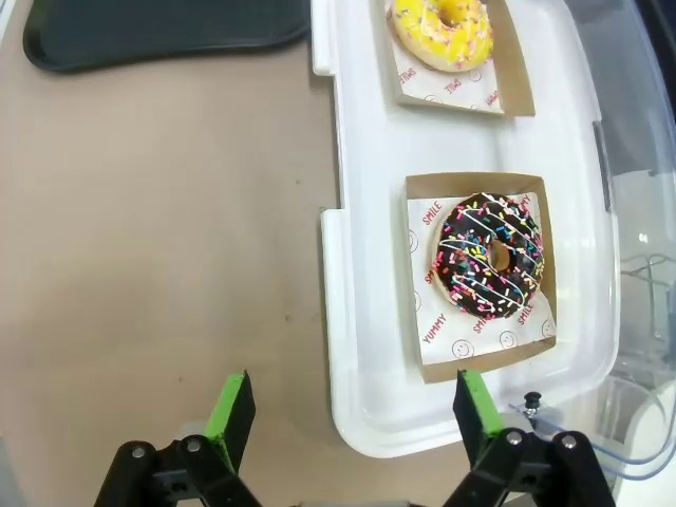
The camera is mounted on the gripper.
### Estimate the camera's range to the yellow donut seen at column 428, row 36. (Unit: mm)
233

### Range to the white display tray seen at column 364, row 318? (Unit: mm)
250

### Checking: how far is the white display tray seen at column 364, row 318 from the surface at column 221, row 147? (Unit: mm)
145

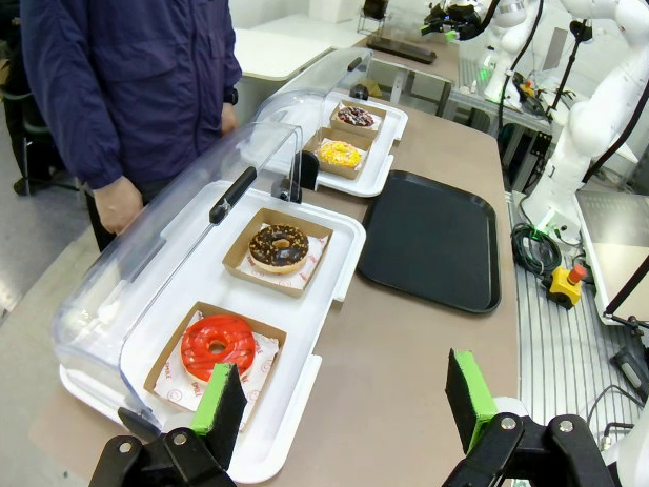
### Estimate the camera's range to the red donut seen at column 219, row 347. (Unit: mm)
446

### Range to the surface at column 561, row 99? (Unit: mm)
2084

### Checking: how far is the red donut seen at column 219, row 347 from the surface at column 316, row 198? (Unit: mm)
378

